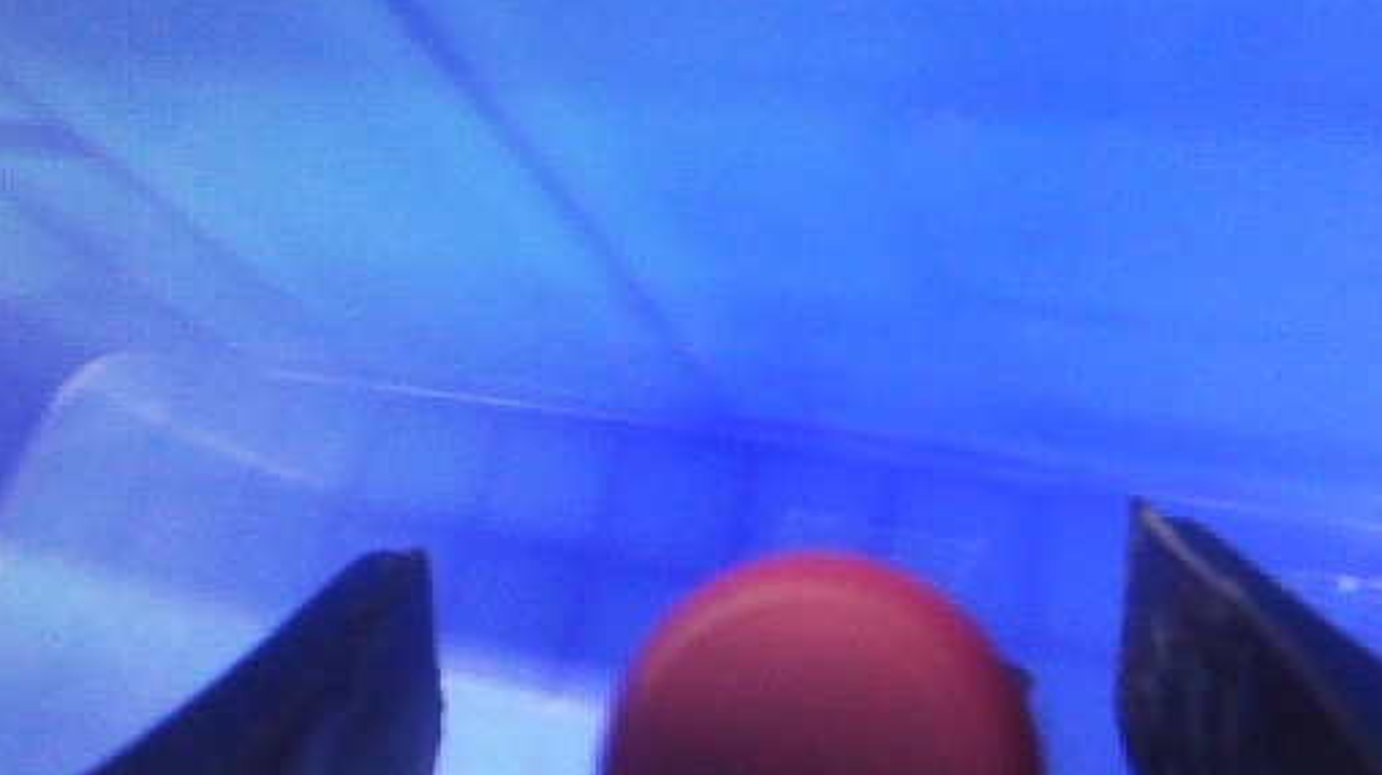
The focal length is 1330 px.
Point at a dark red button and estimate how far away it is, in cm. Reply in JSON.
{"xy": [820, 757], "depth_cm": 10.8}
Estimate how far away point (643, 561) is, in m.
0.19
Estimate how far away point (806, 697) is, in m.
0.11
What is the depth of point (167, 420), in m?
0.22
